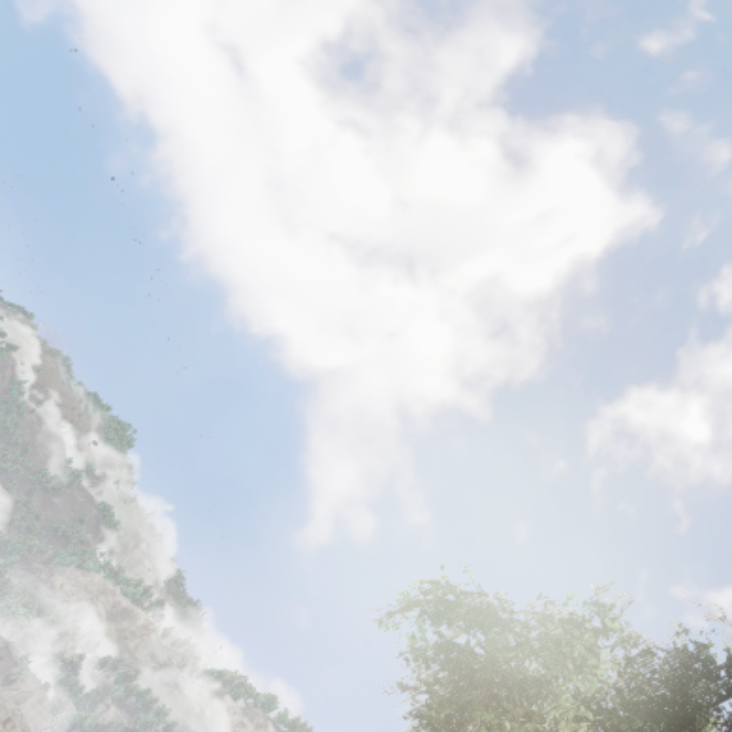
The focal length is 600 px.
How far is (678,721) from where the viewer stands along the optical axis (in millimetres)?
8618

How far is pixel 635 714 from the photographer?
8.60m

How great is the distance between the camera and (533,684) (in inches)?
279

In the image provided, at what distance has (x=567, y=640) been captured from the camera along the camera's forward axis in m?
6.60

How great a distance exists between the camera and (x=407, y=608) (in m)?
7.75
